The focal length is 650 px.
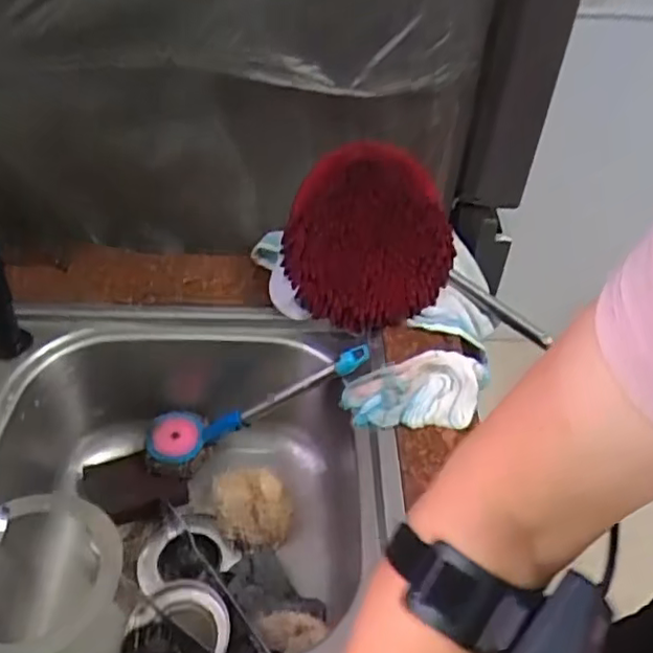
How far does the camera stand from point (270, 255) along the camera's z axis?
29.27 inches

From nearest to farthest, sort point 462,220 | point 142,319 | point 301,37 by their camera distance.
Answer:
point 301,37
point 142,319
point 462,220

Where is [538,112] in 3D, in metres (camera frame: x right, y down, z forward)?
(0.223, -0.225, 0.686)

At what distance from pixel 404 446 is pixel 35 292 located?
1.389 feet

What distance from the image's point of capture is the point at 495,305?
0.759 metres

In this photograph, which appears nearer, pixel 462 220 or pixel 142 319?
pixel 142 319

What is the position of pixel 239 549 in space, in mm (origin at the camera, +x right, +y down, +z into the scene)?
(-92, 236, 689)

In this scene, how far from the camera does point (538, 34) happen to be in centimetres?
62.7

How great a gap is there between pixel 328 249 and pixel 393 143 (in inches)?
5.11

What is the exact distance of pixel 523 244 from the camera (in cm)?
78.0

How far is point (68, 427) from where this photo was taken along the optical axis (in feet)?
2.304

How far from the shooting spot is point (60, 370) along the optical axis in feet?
2.165

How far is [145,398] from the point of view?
0.740 meters

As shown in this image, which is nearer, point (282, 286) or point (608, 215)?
point (282, 286)

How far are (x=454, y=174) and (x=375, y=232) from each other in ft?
0.432

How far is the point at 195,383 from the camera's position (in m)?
0.740

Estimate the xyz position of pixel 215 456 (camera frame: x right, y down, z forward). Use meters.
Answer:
(-0.126, 0.148, 0.740)

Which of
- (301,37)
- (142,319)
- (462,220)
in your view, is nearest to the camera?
(301,37)

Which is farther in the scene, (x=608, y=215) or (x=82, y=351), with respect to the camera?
(x=608, y=215)

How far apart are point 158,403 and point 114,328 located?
0.109 m

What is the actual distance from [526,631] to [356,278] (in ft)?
1.397

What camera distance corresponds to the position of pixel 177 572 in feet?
2.230

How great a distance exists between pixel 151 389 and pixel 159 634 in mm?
254
